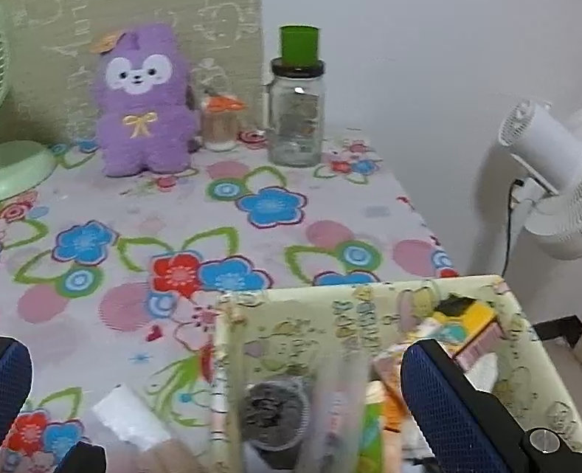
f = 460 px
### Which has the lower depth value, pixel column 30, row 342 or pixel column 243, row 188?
Pixel column 30, row 342

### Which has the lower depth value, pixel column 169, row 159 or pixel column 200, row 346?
Pixel column 200, row 346

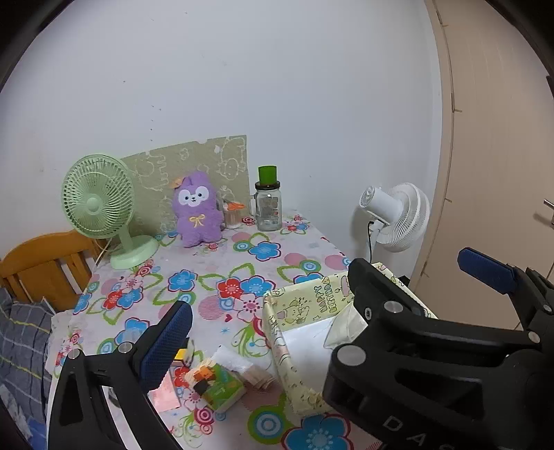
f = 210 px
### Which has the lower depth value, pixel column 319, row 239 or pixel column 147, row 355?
Pixel column 147, row 355

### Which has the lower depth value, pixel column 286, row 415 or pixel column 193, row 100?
Pixel column 286, row 415

